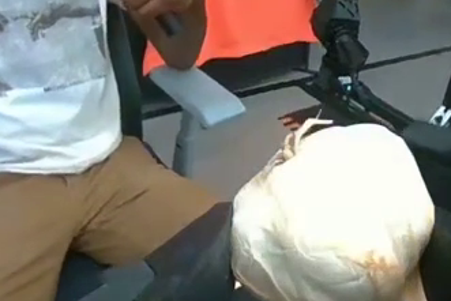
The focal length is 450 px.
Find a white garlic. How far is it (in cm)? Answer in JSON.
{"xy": [333, 247], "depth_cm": 8.5}
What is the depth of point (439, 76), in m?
3.336
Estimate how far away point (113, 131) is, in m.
0.842
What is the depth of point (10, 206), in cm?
66.0
